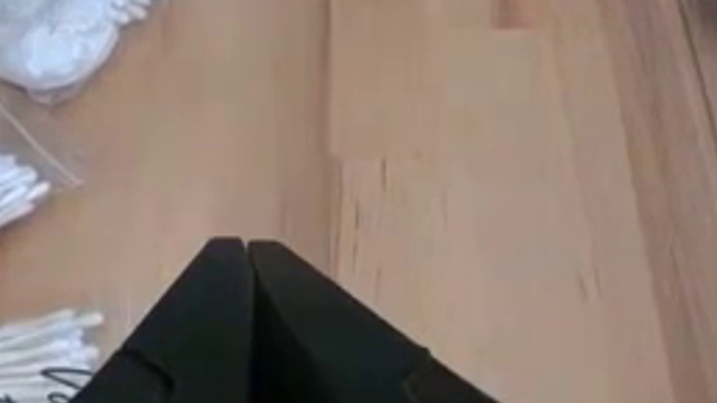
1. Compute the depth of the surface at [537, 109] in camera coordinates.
Approx. 37.8cm.
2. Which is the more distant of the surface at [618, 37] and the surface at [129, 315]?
The surface at [618, 37].
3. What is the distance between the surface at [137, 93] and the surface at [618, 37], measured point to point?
Approx. 20.2cm.
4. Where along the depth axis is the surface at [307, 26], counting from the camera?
Approx. 39.3cm.
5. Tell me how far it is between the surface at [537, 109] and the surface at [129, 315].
Approx. 18.0cm.
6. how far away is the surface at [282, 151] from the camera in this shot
Approx. 36.2cm.
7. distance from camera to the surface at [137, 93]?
Approx. 37.2cm.
